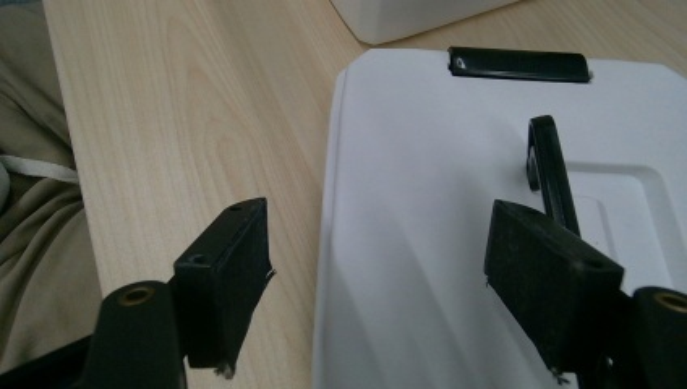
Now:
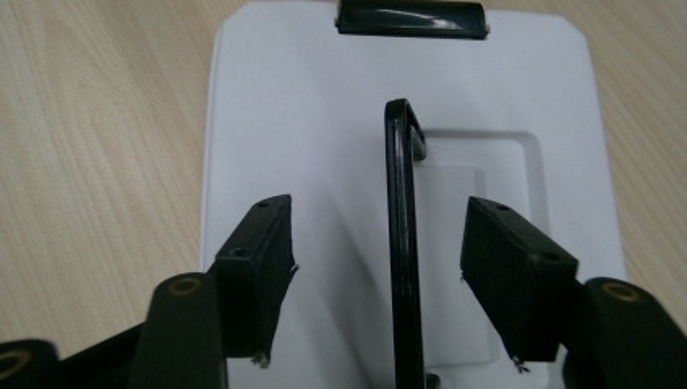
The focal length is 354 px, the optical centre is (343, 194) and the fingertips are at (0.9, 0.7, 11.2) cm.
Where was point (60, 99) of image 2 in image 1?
[193, 130]
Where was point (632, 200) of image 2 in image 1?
out of view
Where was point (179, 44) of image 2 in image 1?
[297, 88]
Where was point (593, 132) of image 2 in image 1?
out of view
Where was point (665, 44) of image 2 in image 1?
out of view
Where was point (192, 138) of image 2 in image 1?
[305, 168]
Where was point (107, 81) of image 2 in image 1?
[233, 116]
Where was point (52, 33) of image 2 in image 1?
[192, 78]
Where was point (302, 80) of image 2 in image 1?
[420, 114]
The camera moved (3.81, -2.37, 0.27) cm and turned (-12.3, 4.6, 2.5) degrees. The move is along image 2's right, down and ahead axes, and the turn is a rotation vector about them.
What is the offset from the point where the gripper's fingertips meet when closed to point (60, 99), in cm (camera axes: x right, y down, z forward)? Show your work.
Match in image 1: (193, 130)
Lens distortion: small
Corrected for the turn = (193, 130) rotated by (12.3, -4.6, -2.5) degrees = (142, 51)
Parallax in x = 142 − 60 = 82 px
Pixels from centre = 142 − 343 = -201 px
Depth = (focal length × move right − pixels from centre × move ahead) / parallax = (354 × 3.81 − (-201) × 0.27) / 82 = (1348.74 − (-54.27)) / 82 = 1403.01 / 82 = 17.1 cm
Right of the camera = (x − centre x) × depth / focal length = (60 − 343) × 17.1 / 354 = -13.7 cm
Down from the camera = (y − centre y) × depth / focal length = (99 − 194) × 17.1 / 354 = -4.6 cm
From the fingertips = (right, down, depth) − fingertips = (-13.7, -4.6, 17.1) − (0.9, 0.7, 11.2) = (-14.6, -5.3, 5.9) cm
Between the fingers? no
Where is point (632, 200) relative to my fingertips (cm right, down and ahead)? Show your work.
Match in image 1: out of view, so can't triangulate
Depth ≈ 18.6 cm
Right of the camera ≈ 15.4 cm
Down from the camera ≈ 0.3 cm
From the fingertips = (right, down, depth) − fingertips = (15.4, 0.3, 18.6) − (0.9, 0.7, 11.2) = (14.5, -0.4, 7.4) cm
Between the fingers? no
